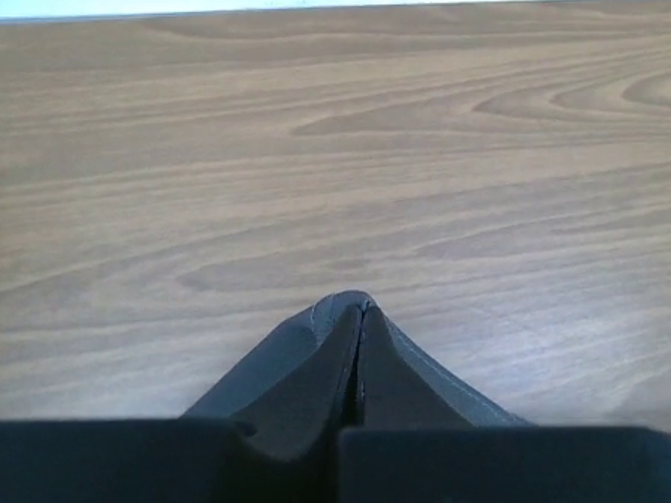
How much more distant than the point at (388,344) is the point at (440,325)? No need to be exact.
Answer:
Around 17 cm.
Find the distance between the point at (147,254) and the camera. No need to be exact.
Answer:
Around 28 cm.
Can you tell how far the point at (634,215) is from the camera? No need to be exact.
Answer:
Around 31 cm.
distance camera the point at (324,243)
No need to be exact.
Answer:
Around 29 cm.
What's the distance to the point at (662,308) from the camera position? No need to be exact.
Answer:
Around 30 cm.
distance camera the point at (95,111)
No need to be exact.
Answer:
Around 30 cm.
